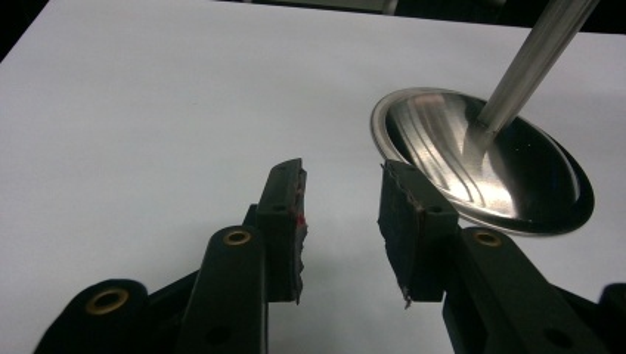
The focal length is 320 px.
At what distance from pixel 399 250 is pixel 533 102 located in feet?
0.920

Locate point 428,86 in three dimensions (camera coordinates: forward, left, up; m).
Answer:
(0.275, -0.100, 0.079)

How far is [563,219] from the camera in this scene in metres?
0.176

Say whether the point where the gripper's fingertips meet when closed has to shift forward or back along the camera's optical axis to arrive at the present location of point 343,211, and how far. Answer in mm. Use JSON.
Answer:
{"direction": "forward", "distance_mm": 47}

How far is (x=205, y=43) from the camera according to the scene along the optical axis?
0.264 m

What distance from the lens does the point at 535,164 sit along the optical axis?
0.654 feet

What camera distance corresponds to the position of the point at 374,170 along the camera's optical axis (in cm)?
18.5

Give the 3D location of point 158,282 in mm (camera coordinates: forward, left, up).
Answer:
(119, 58, -39)

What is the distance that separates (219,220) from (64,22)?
233mm

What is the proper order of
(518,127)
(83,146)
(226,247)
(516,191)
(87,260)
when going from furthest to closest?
(518,127)
(516,191)
(83,146)
(87,260)
(226,247)

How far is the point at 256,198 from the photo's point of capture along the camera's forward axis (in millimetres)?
156

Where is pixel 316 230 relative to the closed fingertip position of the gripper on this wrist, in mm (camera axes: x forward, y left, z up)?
(36, 8, -23)

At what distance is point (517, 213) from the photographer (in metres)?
0.173

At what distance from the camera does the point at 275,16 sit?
1.090 ft

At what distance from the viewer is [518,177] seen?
7.48 inches

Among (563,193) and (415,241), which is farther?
(563,193)

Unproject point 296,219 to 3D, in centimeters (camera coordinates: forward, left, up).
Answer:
(7.5, 0.4, -1.0)

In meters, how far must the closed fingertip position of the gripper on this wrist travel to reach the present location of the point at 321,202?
0.050

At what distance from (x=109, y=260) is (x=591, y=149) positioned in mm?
320

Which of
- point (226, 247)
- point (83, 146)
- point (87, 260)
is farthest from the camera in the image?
point (83, 146)

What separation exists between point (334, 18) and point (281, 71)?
15.4 cm

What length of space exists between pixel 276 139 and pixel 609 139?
0.894 ft

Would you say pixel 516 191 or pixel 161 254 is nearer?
pixel 161 254

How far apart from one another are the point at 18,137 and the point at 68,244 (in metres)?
0.076

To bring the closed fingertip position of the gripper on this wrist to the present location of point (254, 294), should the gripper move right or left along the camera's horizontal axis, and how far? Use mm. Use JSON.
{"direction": "left", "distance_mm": 20}

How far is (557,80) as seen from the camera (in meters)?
0.337

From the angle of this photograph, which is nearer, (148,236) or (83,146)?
(148,236)
